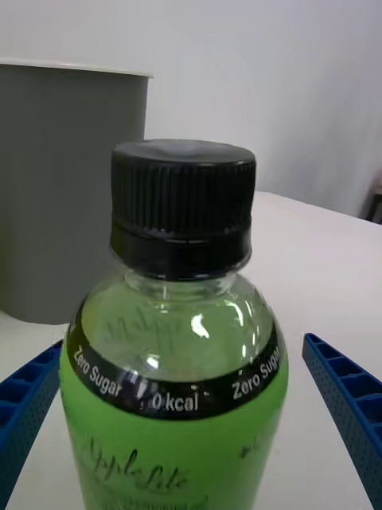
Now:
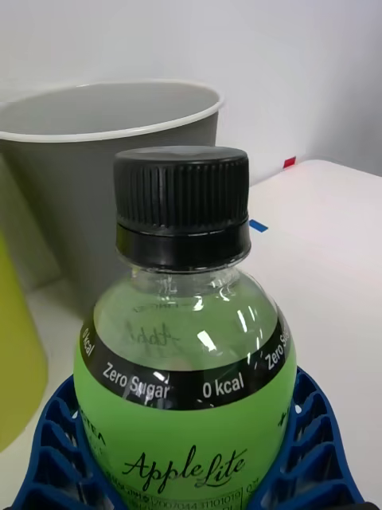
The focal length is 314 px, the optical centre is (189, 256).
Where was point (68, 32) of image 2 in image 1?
[11, 15]
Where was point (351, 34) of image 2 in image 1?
[288, 83]
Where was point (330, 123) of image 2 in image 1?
[274, 158]
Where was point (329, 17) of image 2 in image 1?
[268, 64]
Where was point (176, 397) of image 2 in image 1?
moved
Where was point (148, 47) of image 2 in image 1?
[95, 49]
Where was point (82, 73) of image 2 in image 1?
[25, 58]
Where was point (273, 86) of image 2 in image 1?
[219, 113]
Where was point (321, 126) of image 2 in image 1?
[265, 159]
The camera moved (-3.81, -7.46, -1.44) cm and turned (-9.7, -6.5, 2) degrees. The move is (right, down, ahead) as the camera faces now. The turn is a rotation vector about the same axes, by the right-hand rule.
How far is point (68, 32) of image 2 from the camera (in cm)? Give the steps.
In image 1: (11, 15)
Lens distortion: small
Without the rotation = (11, 15) rotated by (9.7, 6.5, -2) degrees = (22, -56)
Shift in y = -56 - 32 = -88 px
Pixels from centre = -56 - 256 = -312 px
Depth = (focal length * move down - pixels from centre * move ahead) / shift = (314 * (-7.46) - (-312) * (-1.44)) / (-88) = (-2342.44 - 449.28) / (-88) = -2791.72 / (-88) = 31.7 cm
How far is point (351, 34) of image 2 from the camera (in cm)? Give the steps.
In image 1: (288, 83)
Lens distortion: small
Without the rotation = (288, 83) rotated by (9.7, 6.5, -2) degrees = (336, -10)
Shift in y = -10 - 34 = -44 px
Pixels from centre = -10 - 256 = -266 px
Depth = (focal length * move down - pixels from centre * move ahead) / shift = (314 * (-7.46) - (-266) * (-1.44)) / (-44) = (-2342.44 - 383.04) / (-44) = -2725.48 / (-44) = 61.9 cm
